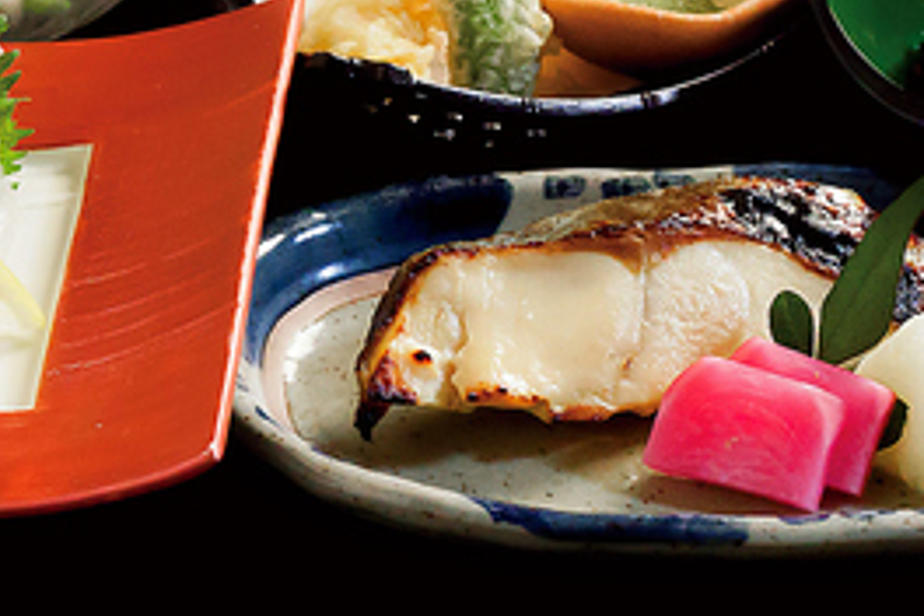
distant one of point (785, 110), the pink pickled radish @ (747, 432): point (785, 110)
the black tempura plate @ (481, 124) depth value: 0.577 m
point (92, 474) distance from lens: 0.501 m
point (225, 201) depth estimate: 0.552 m
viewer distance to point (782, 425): 0.511 m
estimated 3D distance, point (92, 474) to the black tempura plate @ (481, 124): 0.126 m
